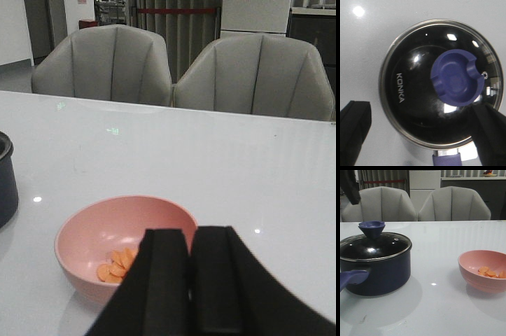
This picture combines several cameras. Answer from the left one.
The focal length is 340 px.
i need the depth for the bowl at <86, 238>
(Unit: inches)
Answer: Around 15.2in
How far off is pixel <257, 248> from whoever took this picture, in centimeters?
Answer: Around 40.3cm
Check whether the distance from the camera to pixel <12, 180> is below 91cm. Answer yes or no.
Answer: Yes
